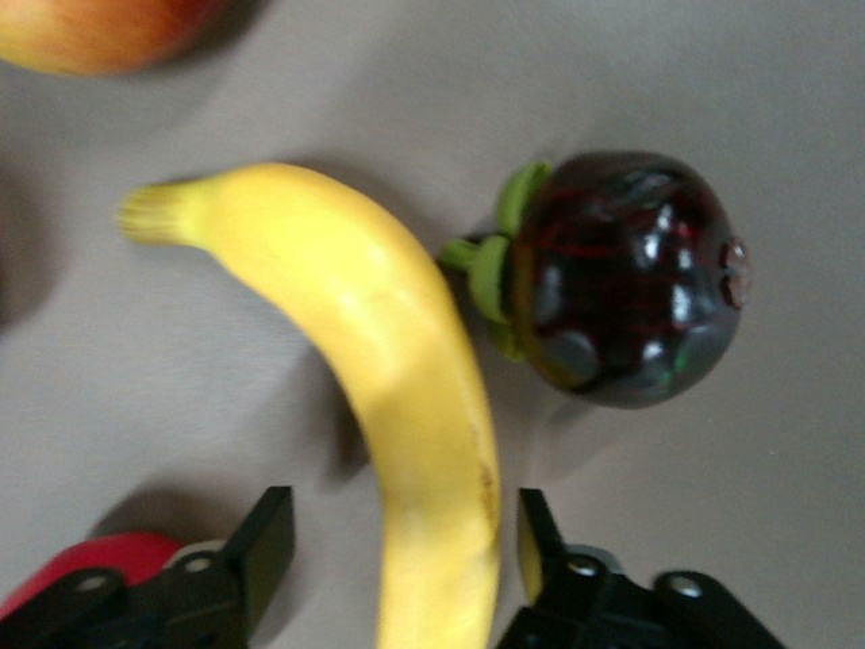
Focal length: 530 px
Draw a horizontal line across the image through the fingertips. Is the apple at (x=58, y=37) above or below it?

In the image, the apple at (x=58, y=37) is above the fingertips.

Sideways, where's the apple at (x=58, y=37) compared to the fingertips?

It's 7.3 centimeters to the left.

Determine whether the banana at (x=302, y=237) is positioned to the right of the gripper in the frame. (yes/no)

no

